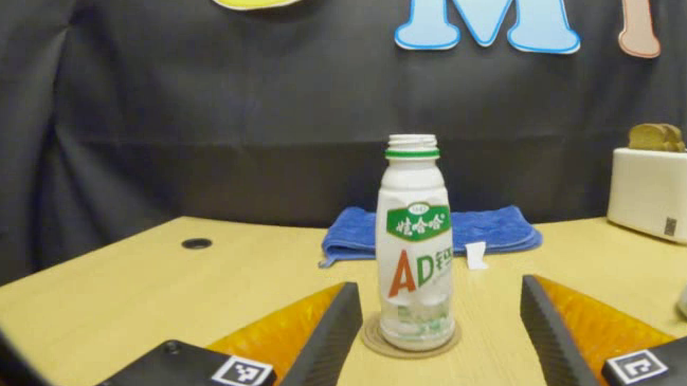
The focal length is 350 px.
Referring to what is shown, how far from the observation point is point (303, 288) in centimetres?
42.9

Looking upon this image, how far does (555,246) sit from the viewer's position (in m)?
0.469

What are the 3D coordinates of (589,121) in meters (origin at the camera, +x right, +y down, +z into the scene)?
(0.481, -0.150, 0.526)

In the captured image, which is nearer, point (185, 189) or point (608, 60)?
point (608, 60)

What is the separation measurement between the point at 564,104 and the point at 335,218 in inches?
20.63

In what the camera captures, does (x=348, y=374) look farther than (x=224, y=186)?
No

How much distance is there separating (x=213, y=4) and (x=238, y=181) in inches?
17.18

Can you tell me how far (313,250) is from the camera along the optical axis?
1.878 feet

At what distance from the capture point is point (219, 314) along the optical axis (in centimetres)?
35.5

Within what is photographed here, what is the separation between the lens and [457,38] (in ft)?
1.767

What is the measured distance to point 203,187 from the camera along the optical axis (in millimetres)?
701

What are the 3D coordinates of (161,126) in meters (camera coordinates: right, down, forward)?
(-0.426, -0.145, 0.684)

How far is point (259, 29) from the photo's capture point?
596mm

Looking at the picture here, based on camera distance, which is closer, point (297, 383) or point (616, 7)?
point (297, 383)

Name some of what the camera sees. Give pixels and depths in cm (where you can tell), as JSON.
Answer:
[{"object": "round coaster", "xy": [415, 353], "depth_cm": 27.2}, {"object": "table", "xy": [124, 280]}]

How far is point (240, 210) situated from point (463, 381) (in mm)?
578

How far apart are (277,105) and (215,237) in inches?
12.55

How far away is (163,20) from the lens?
0.631 metres
